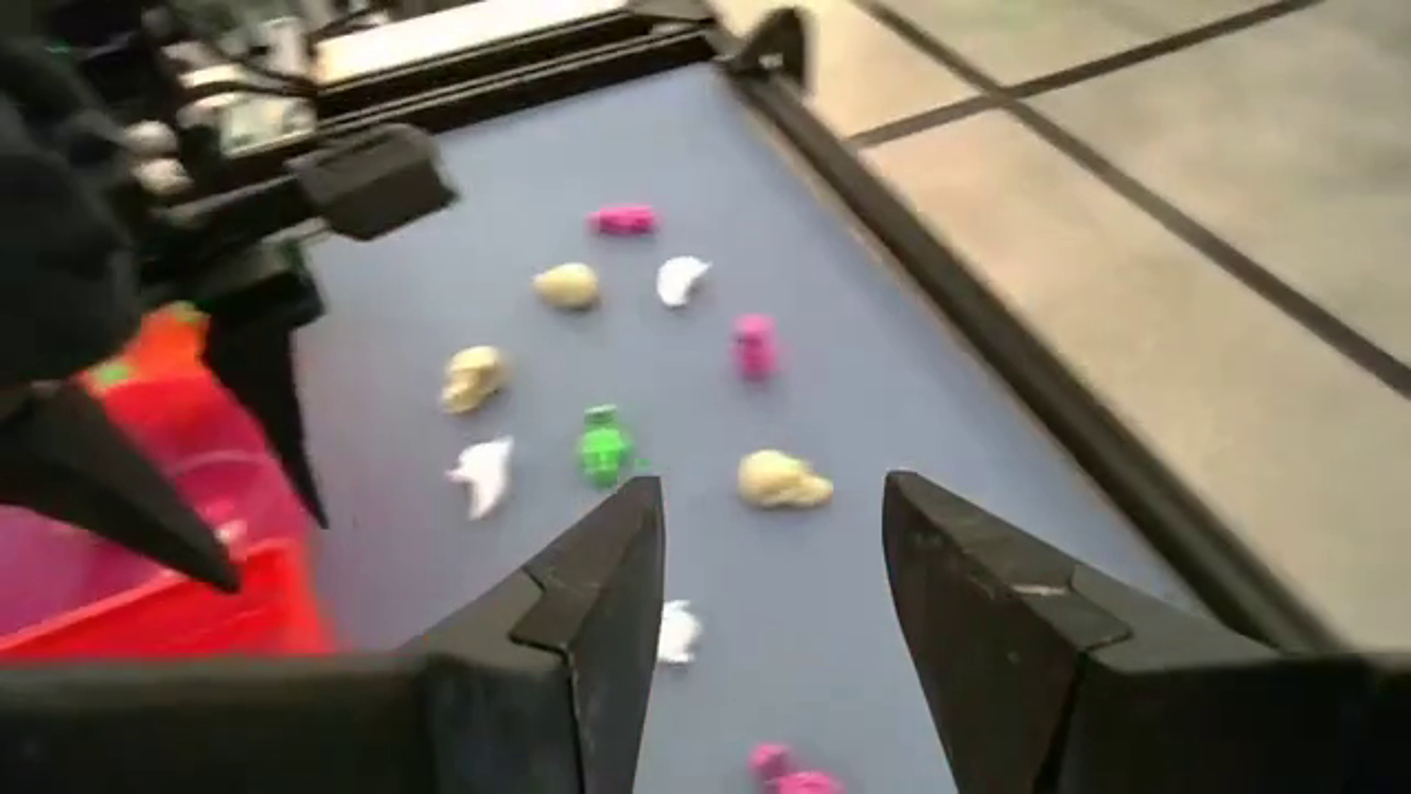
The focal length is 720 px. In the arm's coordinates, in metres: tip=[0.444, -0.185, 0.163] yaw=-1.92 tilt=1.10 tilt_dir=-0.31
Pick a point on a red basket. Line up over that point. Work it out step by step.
Red basket: at (168, 620)
Where the gripper would land: (766, 791)
Gap right in the picture ≈ -0.196 m
Gap up in the picture ≈ 0.042 m
Picture right, in the arm's axes = (cos(yaw), sin(yaw)) = (cos(-1.92), sin(-1.92)) = (-0.342, -0.940)
Picture up, in the arm's axes = (-sin(yaw), cos(yaw)) = (0.940, -0.342)
Move = gap right * picture right + gap up * picture up = -0.196 * (-0.342, -0.940) + 0.042 * (0.940, -0.342) = (0.107, 0.170) m
Goal = tip + move = (0.444, -0.185) + (0.107, 0.170) = (0.551, -0.015) m
Length of the move = sqrt(0.107^2 + 0.170^2) = 0.201 m
Lined up to begin with (within 0.02 m)? 0.201 >= 0.02, so no
